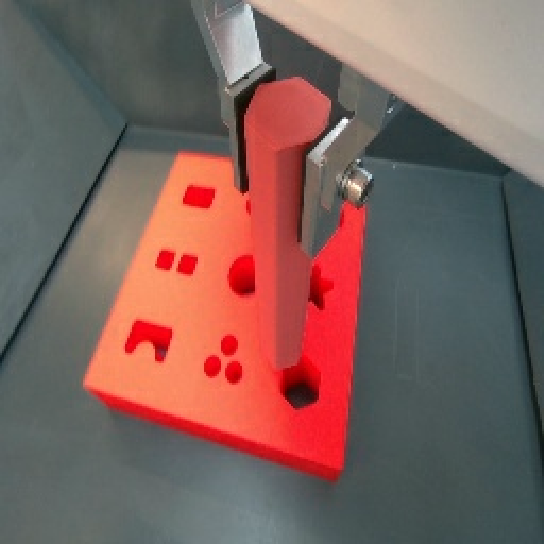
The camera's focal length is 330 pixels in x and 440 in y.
Check which of the point at x=245, y=90 and the point at x=334, y=258 is farther from the camera.
Answer:
The point at x=334, y=258.
i need the depth for the point at x=32, y=417
Answer:
0.331 m.
If you measured from the camera, would the point at x=398, y=311 or the point at x=287, y=290 be closer?
Answer:
The point at x=287, y=290.
Next, the distance between the point at x=41, y=368 and the point at x=149, y=79.
Answer:
0.314 m.
Which is nearer to the camera, would you say: the point at x=149, y=79 or the point at x=41, y=368?
Answer:
The point at x=41, y=368.
